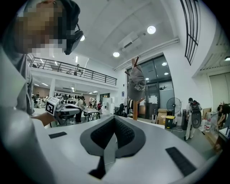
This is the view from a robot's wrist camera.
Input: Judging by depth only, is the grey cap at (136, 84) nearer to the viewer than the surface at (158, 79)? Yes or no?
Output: yes
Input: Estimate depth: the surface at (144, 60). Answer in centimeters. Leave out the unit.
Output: 361.3
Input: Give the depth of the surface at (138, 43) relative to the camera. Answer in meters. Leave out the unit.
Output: 2.850
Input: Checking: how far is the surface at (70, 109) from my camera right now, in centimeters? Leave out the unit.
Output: 22.6
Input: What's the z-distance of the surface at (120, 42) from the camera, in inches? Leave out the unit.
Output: 119.2
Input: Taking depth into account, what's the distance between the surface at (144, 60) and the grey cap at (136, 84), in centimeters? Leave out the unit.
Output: 455.1
